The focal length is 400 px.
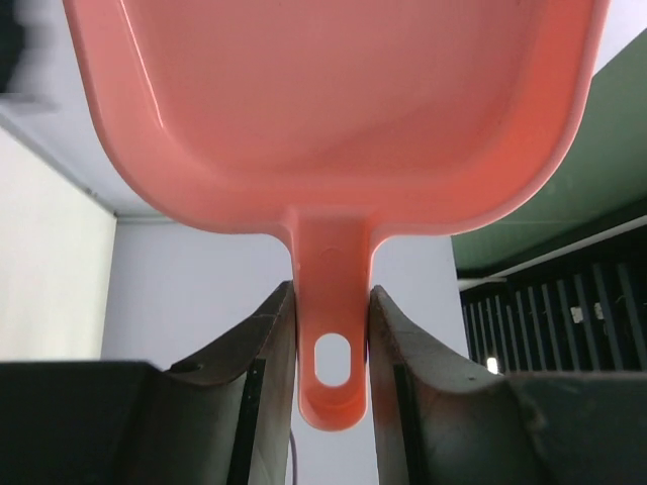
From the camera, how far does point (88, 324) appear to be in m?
0.875

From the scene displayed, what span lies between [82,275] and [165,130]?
877 millimetres

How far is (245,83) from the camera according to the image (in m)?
0.132

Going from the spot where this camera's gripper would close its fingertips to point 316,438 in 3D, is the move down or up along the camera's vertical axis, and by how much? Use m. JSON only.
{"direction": "down", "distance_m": 0.444}

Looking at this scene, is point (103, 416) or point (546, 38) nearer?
point (103, 416)

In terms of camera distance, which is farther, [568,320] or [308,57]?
[568,320]

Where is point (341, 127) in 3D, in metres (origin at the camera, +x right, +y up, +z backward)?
(0.004, 0.040, -0.137)

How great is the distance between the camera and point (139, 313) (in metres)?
1.018

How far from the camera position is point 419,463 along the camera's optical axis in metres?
0.064

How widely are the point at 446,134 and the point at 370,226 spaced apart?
1.69 inches

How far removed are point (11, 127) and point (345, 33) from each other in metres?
0.752

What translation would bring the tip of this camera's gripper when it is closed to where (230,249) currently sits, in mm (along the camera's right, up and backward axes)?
(-270, 3, -938)

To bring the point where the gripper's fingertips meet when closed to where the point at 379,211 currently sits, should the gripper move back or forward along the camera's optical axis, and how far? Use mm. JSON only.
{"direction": "back", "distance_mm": 22}

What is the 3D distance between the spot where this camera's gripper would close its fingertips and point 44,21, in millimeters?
557

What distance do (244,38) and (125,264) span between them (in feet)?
3.501

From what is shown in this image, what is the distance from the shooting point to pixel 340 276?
0.417 ft

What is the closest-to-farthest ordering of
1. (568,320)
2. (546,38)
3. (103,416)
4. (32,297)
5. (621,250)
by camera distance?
(103,416), (546,38), (32,297), (621,250), (568,320)

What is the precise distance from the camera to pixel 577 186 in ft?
6.322

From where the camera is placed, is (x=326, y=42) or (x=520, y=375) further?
(x=326, y=42)

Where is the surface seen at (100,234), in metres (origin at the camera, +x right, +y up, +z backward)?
(-0.552, 0.020, -0.948)

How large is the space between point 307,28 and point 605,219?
259.0 centimetres

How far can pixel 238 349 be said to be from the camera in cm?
8.5

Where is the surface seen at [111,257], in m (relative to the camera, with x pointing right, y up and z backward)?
(-0.554, -0.036, -1.001)

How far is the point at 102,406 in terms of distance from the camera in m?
0.033

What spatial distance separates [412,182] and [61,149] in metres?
0.822

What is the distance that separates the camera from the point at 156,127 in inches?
5.14

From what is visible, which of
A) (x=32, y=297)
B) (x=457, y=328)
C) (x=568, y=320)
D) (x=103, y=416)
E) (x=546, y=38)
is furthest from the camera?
(x=568, y=320)
